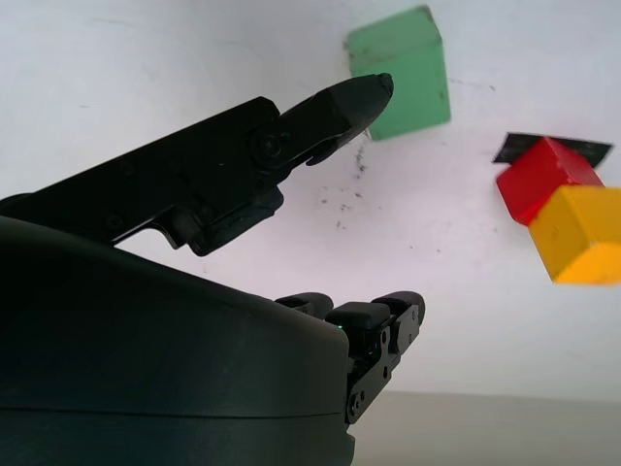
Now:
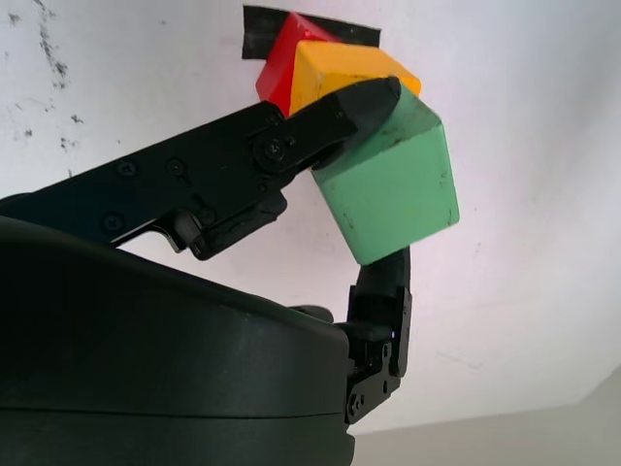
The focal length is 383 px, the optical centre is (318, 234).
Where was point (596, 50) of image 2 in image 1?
out of view
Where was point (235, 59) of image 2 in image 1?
[485, 163]
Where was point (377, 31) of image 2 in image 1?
[609, 146]
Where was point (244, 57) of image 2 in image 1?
[493, 161]
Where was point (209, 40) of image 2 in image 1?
[472, 152]
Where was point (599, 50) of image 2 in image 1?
out of view
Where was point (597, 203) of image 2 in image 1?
out of view
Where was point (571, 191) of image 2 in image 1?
out of view
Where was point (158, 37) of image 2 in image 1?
[437, 150]
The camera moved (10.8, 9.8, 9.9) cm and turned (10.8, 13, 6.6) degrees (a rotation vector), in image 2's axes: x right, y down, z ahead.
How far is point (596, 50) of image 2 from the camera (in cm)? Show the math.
Same point in image 1: out of view, so can't triangulate
Depth: about 27.9 cm
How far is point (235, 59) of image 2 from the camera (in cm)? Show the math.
Same point in image 1: (485, 163)
Lens distortion: small
Without the rotation = (485, 163) rotated by (-10.8, -13, -6.6) degrees = (383, 226)
Shift in y = 226 - 59 = 167 px
Pixels from centre = 226 - 234 = -8 px
Depth = (focal length * move down - pixels from centre * move ahead) / shift = (383 * 9.8 - (-8) * 9.9) / 167 = (3753.4 - (-79.2)) / 167 = 3832.6 / 167 = 22.9 cm
